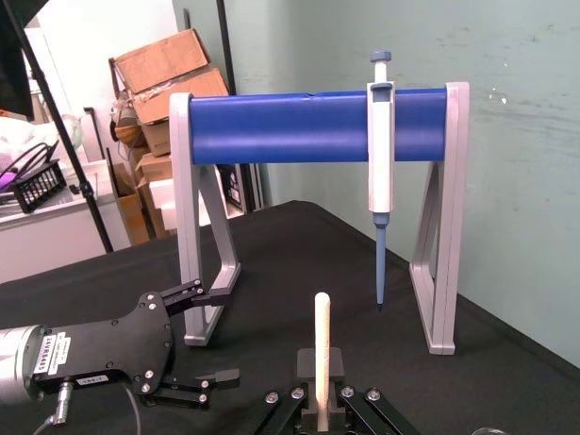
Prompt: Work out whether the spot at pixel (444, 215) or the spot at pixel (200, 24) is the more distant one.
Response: The spot at pixel (200, 24)

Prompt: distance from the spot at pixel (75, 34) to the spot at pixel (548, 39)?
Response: 2.296 metres

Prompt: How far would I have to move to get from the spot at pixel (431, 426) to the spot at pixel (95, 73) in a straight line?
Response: 2.450 metres

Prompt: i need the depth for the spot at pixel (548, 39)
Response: 0.557 metres

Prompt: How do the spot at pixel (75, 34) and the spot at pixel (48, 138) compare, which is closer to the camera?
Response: The spot at pixel (48, 138)

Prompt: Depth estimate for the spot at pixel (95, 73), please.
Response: 2.169 metres

